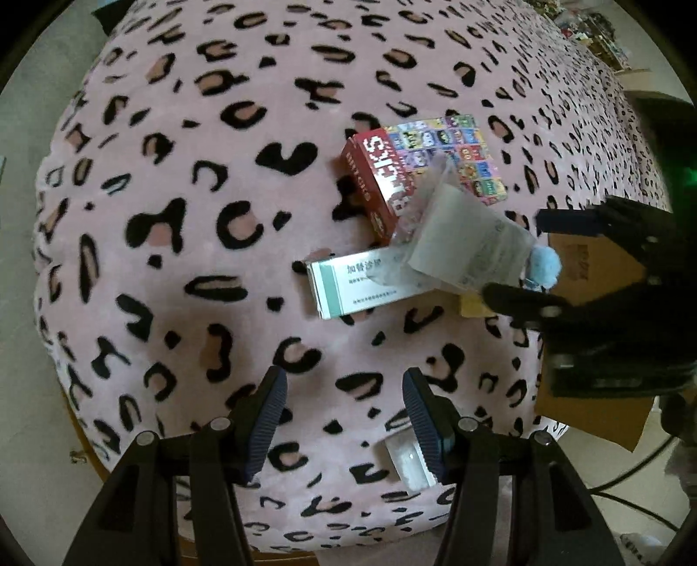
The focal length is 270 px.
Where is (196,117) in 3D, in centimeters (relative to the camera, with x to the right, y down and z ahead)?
(-12.0, -14.3, 15.6)

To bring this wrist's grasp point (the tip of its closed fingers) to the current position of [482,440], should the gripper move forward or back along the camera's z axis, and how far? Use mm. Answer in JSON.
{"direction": "back", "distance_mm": 68}

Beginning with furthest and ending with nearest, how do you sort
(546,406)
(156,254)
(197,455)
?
(546,406)
(156,254)
(197,455)

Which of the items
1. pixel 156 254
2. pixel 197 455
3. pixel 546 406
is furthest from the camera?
pixel 546 406

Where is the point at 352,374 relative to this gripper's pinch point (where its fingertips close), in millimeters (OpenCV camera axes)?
(5, 29, 77)

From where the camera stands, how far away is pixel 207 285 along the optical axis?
0.173m

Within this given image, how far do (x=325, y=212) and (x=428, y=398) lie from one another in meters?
0.147

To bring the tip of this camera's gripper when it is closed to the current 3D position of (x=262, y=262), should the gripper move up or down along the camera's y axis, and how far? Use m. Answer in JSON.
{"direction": "up", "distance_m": 0.057}

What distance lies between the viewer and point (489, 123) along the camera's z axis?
21.6 centimetres

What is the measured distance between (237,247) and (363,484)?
245 mm

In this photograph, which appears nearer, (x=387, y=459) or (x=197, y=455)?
(x=197, y=455)

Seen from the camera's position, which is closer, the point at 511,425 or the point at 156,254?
the point at 156,254

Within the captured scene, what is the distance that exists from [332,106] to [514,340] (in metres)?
0.280

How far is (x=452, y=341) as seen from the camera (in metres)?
0.222

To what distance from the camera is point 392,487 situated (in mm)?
224

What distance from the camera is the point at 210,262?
6.79 inches

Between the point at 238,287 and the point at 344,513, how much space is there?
0.255m

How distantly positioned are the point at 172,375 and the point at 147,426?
6.7cm

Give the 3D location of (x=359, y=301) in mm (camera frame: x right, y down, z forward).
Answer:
(9, 5, 178)

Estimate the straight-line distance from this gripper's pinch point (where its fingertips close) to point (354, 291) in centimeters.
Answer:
5.9

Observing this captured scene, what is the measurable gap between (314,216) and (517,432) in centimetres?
33.6

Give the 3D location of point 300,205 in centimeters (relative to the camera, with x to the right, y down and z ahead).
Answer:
(-3.3, -6.4, 18.4)

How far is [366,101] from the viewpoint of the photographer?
0.188m

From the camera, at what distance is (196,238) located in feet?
0.551

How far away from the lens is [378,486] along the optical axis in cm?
22.1

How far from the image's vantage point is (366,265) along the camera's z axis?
176mm
